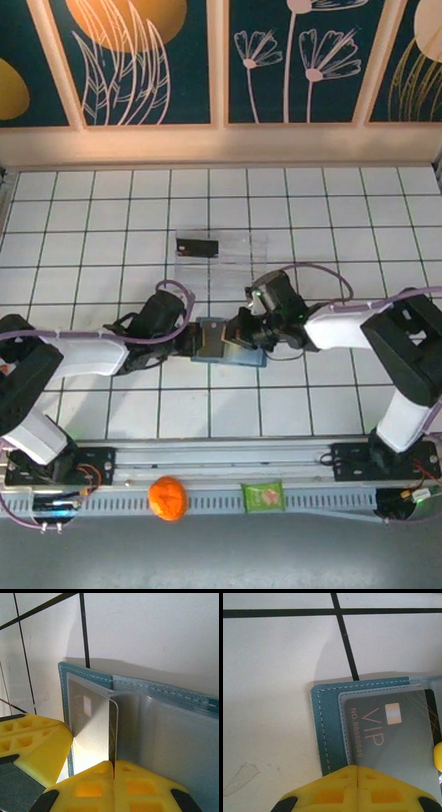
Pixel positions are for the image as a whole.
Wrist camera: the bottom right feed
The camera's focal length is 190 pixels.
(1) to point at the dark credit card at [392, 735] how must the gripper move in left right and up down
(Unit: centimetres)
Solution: Right by 2 cm and up by 1 cm.
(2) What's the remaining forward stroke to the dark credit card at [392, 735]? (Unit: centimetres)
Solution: 2 cm.
